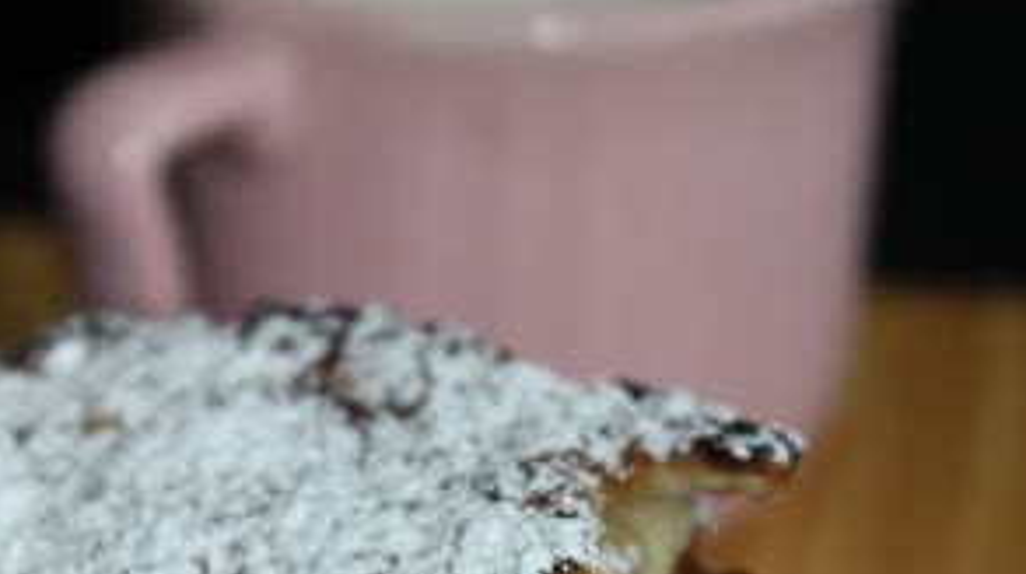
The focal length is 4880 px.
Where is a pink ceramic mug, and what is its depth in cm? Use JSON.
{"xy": [505, 106], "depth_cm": 51.6}
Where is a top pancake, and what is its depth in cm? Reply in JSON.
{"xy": [208, 554], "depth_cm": 38.6}
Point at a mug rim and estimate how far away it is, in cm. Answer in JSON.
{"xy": [548, 26], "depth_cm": 50.8}
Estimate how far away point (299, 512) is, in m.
0.390
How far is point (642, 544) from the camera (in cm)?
39.8
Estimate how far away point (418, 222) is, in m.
0.527
